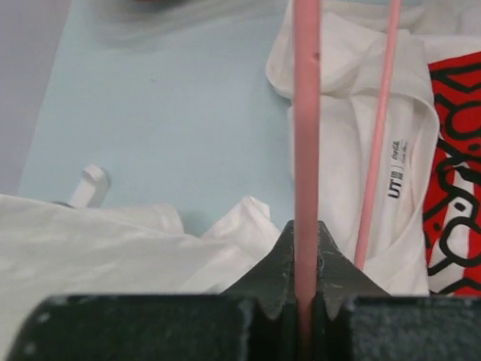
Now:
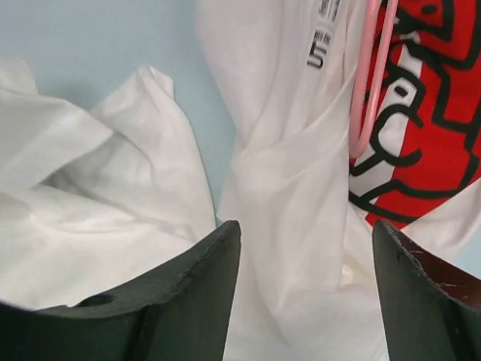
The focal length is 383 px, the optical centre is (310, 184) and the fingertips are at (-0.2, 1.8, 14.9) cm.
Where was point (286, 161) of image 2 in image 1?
[380, 271]
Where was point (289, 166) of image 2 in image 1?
[383, 274]
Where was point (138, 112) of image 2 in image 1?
[244, 233]
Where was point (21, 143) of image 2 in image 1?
[193, 272]
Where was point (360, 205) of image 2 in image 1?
[438, 298]
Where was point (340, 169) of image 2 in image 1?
[421, 273]
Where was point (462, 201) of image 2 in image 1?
out of view
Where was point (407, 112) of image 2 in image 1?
[467, 223]
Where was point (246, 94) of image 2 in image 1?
[338, 217]
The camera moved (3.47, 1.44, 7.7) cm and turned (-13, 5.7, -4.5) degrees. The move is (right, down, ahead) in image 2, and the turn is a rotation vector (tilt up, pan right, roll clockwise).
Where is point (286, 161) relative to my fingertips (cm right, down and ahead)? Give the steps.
Match in image 1: (380, 271)
Lens distortion: small
With the camera's turn undone = (380, 271) rotated by (13, -5.7, 4.5) degrees = (336, 186)
Disparity in x = 336 − 286 = 50 px
Pixels from centre = 336 − 310 = 26 px
Depth = (focal length × move right − pixels from centre × move ahead) / disparity = (383 × 3.47 − 26 × 7.7) / 50 = (1329.01 − 200.2) / 50 = 1128.81 / 50 = 22.6 cm
Right of the camera = (x − centre x) × depth / focal length = (286 − 310) × 22.6 / 383 = -1.4 cm
Down from the camera = (y − centre y) × depth / focal length = (161 − 184) × 22.6 / 383 = -1.4 cm
Offset = (right, down, depth) − fingertips = (-1.4, -1.4, 22.6) − (-0.2, 1.8, 14.9) = (-1.2, -3.2, 7.7) cm
Between the fingers? no
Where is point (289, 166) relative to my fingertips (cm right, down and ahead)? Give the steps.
Match in image 1: (383, 274)
Lens distortion: small
With the camera's turn undone = (383, 274) rotated by (13, -5.7, 4.5) degrees = (339, 189)
Disparity in x = 339 − 289 = 50 px
Pixels from centre = 339 − 310 = 29 px
Depth = (focal length × move right − pixels from centre × move ahead) / disparity = (383 × 3.47 − 29 × 7.7) / 50 = (1329.01 − 223.3) / 50 = 1105.71 / 50 = 22.1 cm
Right of the camera = (x − centre x) × depth / focal length = (289 − 310) × 22.1 / 383 = -1.2 cm
Down from the camera = (y − centre y) × depth / focal length = (166 − 184) × 22.1 / 383 = -1.0 cm
Offset = (right, down, depth) − fingertips = (-1.2, -1.0, 22.1) − (-0.2, 1.8, 14.9) = (-1.0, -2.8, 7.2) cm
Between the fingers? no
